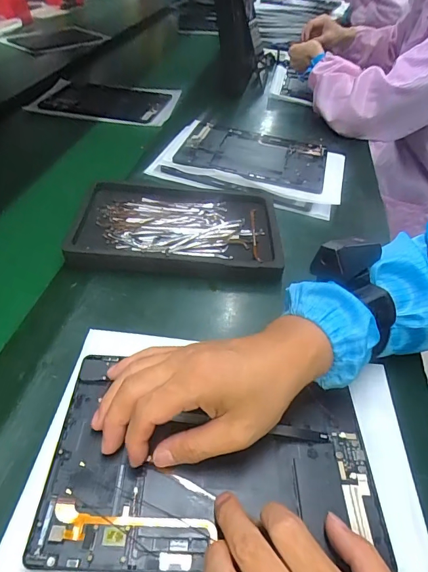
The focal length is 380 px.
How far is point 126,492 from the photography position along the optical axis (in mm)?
266

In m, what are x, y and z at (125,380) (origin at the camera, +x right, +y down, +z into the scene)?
(-0.065, 0.069, 0.278)

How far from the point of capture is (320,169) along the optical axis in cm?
61.4

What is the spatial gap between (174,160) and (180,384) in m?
0.428

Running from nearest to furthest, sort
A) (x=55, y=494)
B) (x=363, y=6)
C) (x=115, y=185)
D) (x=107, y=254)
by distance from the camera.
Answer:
(x=55, y=494) → (x=107, y=254) → (x=115, y=185) → (x=363, y=6)

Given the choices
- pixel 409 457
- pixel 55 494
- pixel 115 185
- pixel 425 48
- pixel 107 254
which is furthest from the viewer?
pixel 425 48

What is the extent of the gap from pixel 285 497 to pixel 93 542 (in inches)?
5.23

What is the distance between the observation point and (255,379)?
26.8 centimetres

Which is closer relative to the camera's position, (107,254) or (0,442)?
(0,442)

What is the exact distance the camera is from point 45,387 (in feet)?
1.049

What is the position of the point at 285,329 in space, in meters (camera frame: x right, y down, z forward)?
(0.058, 0.035, 0.307)

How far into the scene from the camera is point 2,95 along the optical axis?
0.860 meters

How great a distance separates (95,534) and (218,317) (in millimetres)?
209

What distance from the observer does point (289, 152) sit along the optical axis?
2.151 feet

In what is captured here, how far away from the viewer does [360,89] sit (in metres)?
0.710

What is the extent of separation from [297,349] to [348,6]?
1661mm

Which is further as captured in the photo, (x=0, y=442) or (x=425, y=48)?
(x=425, y=48)

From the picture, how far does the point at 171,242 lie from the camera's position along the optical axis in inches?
17.48

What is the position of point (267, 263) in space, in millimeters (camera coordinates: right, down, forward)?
(60, -25, 425)

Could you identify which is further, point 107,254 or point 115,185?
point 115,185

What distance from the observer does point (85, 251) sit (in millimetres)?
410

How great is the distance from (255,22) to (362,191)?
0.801 metres

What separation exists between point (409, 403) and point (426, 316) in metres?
0.080
